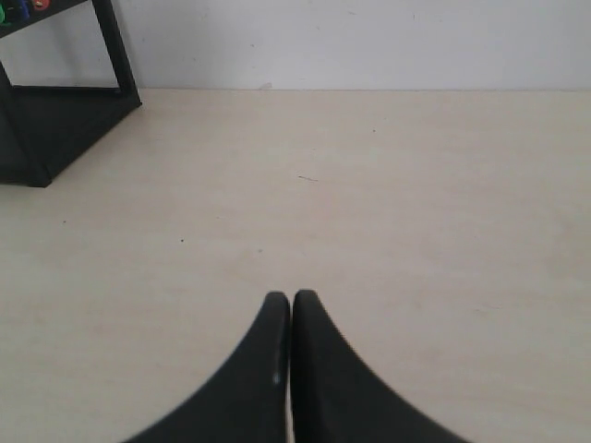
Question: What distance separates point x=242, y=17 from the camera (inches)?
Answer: 25.0 in

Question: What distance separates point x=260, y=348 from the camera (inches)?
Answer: 3.4 in

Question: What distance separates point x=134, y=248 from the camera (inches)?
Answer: 16.1 in

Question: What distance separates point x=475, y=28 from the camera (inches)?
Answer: 23.0 in

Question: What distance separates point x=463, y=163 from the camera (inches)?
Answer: 18.9 in

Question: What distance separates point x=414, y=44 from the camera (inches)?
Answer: 24.0 in

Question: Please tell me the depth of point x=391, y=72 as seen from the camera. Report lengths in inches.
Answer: 25.1 in

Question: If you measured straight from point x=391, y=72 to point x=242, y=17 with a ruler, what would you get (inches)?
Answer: 8.7 in

